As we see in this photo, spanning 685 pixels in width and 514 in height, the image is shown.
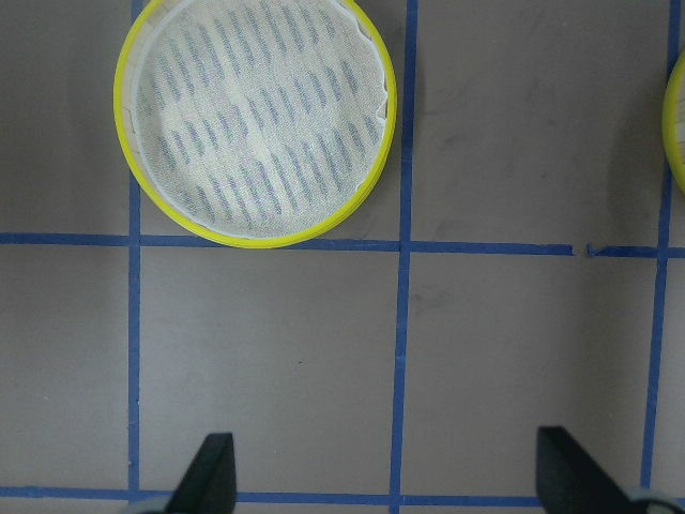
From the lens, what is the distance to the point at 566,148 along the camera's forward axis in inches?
17.60

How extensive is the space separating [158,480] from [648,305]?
0.48 meters

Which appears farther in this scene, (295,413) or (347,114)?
(295,413)

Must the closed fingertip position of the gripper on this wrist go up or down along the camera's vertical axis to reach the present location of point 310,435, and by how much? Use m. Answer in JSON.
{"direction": "down", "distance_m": 0.109}

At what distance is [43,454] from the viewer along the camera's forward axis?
0.46 m

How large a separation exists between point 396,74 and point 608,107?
0.19 m

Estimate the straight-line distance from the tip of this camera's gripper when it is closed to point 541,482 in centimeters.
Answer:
4.8

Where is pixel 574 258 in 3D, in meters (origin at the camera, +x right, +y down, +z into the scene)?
(0.207, 0.004, 0.454)

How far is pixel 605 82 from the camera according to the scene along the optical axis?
1.455 feet

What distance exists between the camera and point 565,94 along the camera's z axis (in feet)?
1.46

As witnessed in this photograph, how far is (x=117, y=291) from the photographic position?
0.45 meters

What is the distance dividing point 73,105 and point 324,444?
0.38 m

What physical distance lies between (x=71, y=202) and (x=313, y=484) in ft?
1.12

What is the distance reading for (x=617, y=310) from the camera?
0.46m

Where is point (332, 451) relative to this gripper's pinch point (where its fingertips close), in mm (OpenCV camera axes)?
(-26, 125, 304)

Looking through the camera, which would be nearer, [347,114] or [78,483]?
[347,114]

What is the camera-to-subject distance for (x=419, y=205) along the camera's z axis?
0.45m

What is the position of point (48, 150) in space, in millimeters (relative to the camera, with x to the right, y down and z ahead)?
(-269, -92, 441)

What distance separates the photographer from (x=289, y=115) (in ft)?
1.37

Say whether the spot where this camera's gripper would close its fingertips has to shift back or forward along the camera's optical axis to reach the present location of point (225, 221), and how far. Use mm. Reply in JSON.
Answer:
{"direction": "forward", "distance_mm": 262}

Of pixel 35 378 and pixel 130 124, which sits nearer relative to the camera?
pixel 130 124

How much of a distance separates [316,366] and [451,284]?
0.478 ft

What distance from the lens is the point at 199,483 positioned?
116mm

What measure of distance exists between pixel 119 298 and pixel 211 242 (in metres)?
0.10

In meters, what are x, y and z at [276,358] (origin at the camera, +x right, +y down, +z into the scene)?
(-0.067, 0.096, 0.457)
